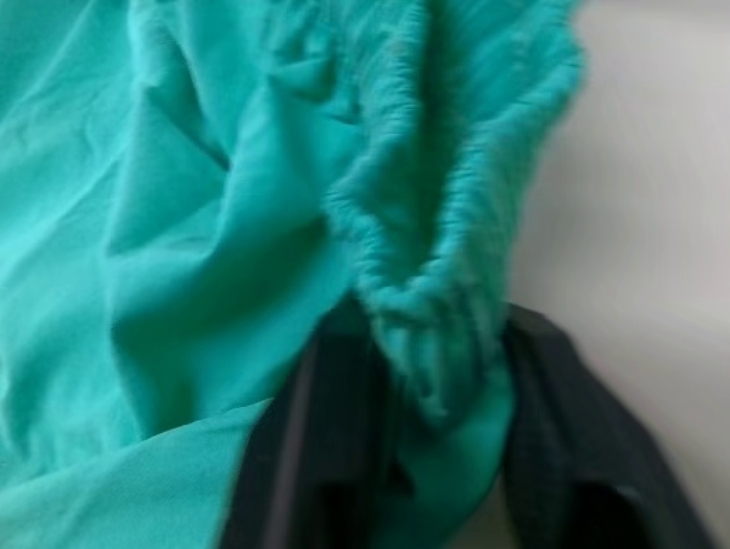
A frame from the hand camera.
depth at the point at column 358, row 244	7.3 cm
camera-to-point at column 419, row 475 distance	7.4 cm
camera-to-point at column 68, row 517 distance	9.2 cm
